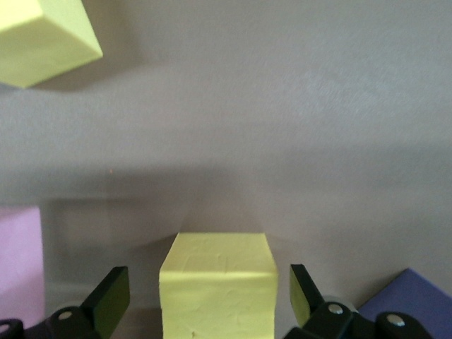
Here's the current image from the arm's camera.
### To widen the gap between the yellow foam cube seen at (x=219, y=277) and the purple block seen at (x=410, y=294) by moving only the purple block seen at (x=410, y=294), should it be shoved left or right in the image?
right

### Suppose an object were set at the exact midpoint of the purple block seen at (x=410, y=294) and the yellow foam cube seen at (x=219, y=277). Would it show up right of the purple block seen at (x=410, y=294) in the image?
no

